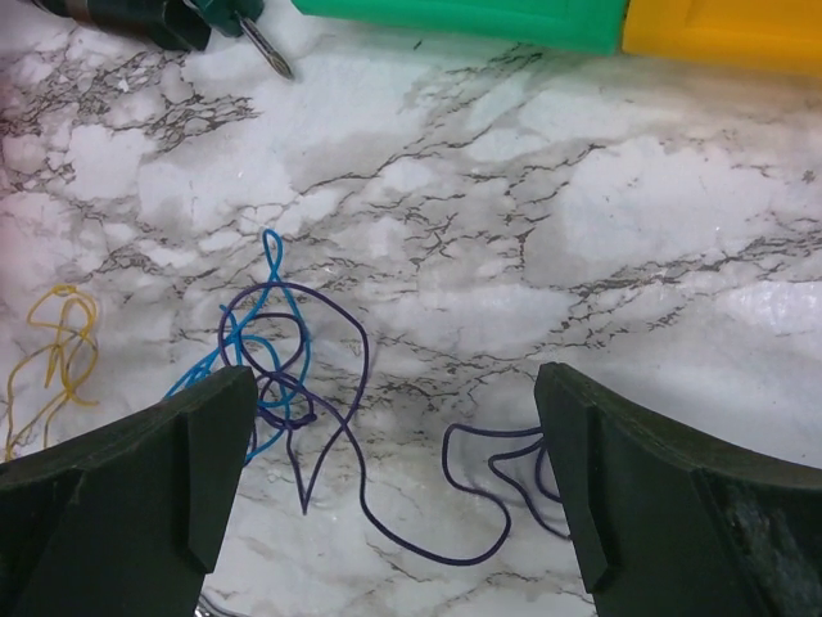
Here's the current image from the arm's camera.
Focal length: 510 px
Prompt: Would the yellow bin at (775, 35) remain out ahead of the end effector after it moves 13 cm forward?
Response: no

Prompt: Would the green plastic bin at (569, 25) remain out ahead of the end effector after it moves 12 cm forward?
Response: no

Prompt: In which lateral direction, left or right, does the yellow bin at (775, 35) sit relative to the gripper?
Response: right

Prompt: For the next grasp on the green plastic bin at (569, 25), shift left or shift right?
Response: right

